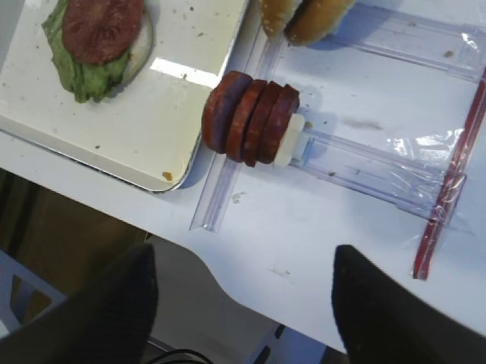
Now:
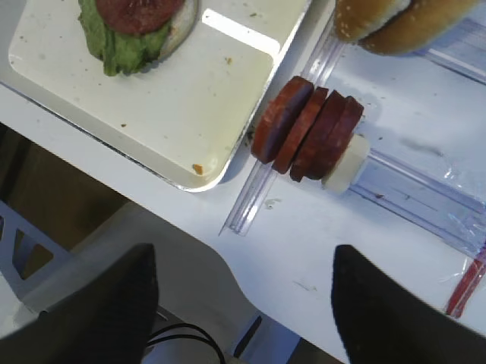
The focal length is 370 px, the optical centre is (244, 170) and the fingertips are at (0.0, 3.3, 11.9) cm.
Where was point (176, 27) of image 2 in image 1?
[135, 53]
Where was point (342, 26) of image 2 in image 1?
[265, 23]
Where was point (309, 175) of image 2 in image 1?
[260, 158]
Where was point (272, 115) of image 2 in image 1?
[213, 103]
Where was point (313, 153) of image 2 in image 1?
[257, 134]
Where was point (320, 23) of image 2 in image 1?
[260, 36]
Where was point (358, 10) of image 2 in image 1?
[272, 6]
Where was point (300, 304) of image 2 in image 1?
[277, 291]
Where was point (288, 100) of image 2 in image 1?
[226, 88]
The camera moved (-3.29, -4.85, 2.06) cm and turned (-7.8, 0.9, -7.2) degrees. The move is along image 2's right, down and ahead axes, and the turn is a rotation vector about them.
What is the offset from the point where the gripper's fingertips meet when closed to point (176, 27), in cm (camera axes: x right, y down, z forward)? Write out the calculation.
Match in image 1: (135, 53)
Lens distortion: small
Without the rotation = (135, 53) rotated by (7.8, -0.9, 7.2) degrees = (142, -20)
Parallax in y = -20 - 27 = -47 px
Pixels from centre = -20 - 170 = -190 px
Depth = (focal length * move down - pixels from centre * move ahead) / parallax = (370 * (-4.85) - (-190) * 2.06) / (-47) = (-1794.5 - (-391.4)) / (-47) = -1403.1 / (-47) = 29.9 cm
Right of the camera = (x - centre x) * depth / focal length = (176 - 244) * 29.9 / 370 = -5.5 cm
Down from the camera = (y - centre y) * depth / focal length = (27 - 170) * 29.9 / 370 = -11.6 cm
From the fingertips = (right, down, depth) - fingertips = (-5.5, -11.6, 29.9) - (0.0, 3.3, 11.9) = (-5.5, -14.9, 18.0) cm
Would closing now pinch that exact spot? no
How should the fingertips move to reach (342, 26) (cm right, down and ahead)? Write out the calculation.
Match in image 1: (265, 23)
Lens distortion: small
Without the rotation = (265, 23) rotated by (7.8, -0.9, 7.2) degrees = (283, -35)
Parallax in y = -35 - 26 = -61 px
Pixels from centre = -35 - 170 = -205 px
Depth = (focal length * move down - pixels from centre * move ahead) / parallax = (370 * (-4.85) - (-205) * 2.06) / (-61) = (-1794.5 - (-422.3)) / (-61) = -1372.2 / (-61) = 22.5 cm
Right of the camera = (x - centre x) * depth / focal length = (342 - 244) * 22.5 / 370 = 6.0 cm
Down from the camera = (y - centre y) * depth / focal length = (26 - 170) * 22.5 / 370 = -8.8 cm
From the fingertips = (right, down, depth) - fingertips = (6.0, -8.8, 22.5) - (0.0, 3.3, 11.9) = (6.0, -12.1, 10.6) cm
Would closing now pinch that exact spot? no
